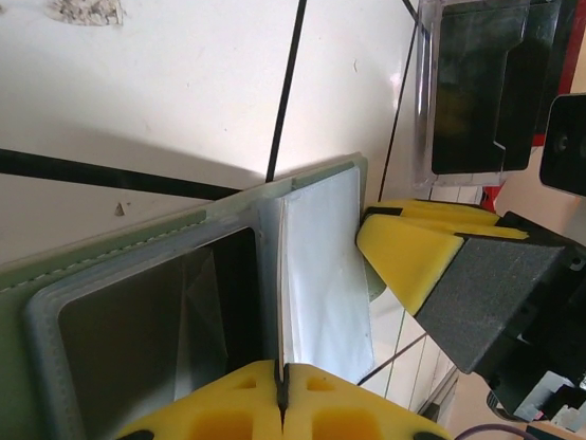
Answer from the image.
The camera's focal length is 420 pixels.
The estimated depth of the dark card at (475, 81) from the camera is 0.22 meters.
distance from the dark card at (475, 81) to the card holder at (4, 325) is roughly 0.23 meters
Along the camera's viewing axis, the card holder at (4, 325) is 0.07 meters out.
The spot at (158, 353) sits 0.10 meters from the camera.
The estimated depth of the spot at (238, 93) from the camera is 0.11 meters.
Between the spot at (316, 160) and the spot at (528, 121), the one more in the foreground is the spot at (316, 160).
